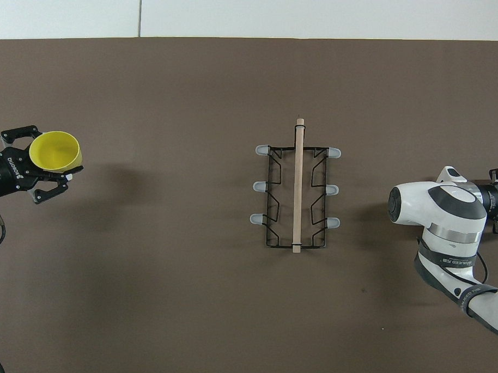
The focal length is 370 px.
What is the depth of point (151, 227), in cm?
84.7
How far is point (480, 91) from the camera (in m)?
0.886
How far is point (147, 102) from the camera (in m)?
0.883
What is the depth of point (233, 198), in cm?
85.3
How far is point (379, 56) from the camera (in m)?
0.893
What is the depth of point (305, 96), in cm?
88.5
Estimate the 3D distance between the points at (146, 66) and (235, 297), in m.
0.579
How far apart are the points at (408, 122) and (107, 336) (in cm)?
83.4
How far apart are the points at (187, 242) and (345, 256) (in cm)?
36.1
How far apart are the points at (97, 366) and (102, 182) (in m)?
0.404
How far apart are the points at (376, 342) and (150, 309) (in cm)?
50.5
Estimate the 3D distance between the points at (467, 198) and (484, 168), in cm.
27.6
